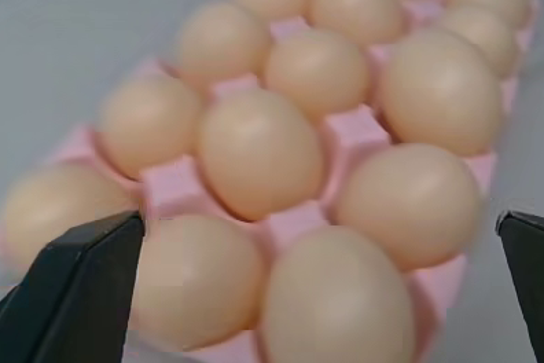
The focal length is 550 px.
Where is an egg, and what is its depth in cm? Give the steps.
Position in the image: (335, 327)
Edge pixels: (262, 341), (413, 311)
Size in pixels = sqrt((413 - 262)^2 + (341 - 311)^2) = 154 px
Real size ≈ 3.7 cm
Distance = focal length * real size / size in pixels = 550 * 3.7 / 154 = 13.2 cm
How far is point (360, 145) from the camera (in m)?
0.17
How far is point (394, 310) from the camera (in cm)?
12.6
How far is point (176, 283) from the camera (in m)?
0.13
